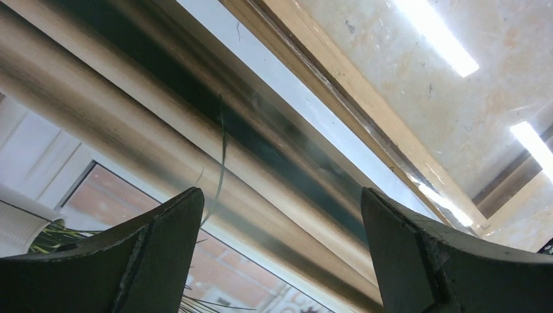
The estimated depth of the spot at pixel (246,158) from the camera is 20.2 centimetres.
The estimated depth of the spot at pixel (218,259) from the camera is 22.4 centimetres.
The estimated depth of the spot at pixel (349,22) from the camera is 19.1 centimetres.
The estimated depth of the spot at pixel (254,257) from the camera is 22.9 centimetres.
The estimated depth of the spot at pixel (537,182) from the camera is 24.9 centimetres.
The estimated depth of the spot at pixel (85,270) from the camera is 6.1 centimetres.
